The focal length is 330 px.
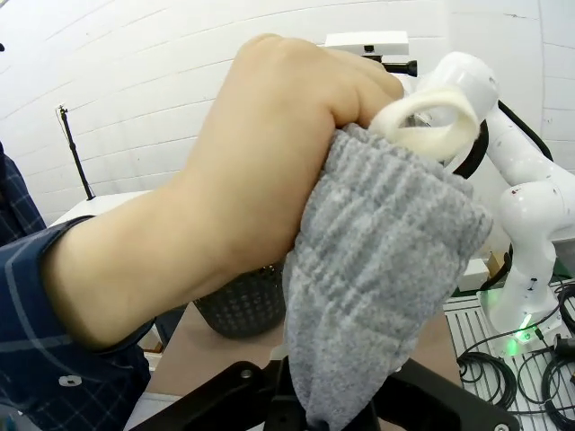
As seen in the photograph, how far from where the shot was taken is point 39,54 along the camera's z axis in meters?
1.57

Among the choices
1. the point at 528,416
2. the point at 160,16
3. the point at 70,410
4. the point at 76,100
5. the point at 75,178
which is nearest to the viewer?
the point at 70,410

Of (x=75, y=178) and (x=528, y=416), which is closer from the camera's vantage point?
(x=528, y=416)

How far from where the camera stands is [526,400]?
48.8cm

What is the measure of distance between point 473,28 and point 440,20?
0.18 m

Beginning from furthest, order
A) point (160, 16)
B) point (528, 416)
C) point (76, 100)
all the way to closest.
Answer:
point (76, 100)
point (160, 16)
point (528, 416)

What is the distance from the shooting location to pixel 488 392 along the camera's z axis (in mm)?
529

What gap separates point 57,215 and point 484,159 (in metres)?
3.10

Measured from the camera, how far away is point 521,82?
128.2cm

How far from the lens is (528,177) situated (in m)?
0.51

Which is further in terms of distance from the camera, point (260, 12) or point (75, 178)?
point (75, 178)

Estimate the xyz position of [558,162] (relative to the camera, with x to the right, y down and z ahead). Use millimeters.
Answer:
(1610, -337, 1414)

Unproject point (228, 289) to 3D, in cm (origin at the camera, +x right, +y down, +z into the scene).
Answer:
(-9.9, 11.9, 54.2)

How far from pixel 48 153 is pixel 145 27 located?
1.27m

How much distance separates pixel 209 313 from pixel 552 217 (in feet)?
2.22

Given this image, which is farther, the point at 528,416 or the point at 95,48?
the point at 95,48

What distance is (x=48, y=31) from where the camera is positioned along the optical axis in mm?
1482

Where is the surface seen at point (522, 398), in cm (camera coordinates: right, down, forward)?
(51.6, 38.9, 49.4)

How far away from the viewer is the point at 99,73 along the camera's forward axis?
63.71 inches

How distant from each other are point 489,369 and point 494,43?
4.961 ft

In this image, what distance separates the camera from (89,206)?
58.15 inches

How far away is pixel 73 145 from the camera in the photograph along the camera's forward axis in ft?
4.82

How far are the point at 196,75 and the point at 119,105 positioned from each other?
0.56m
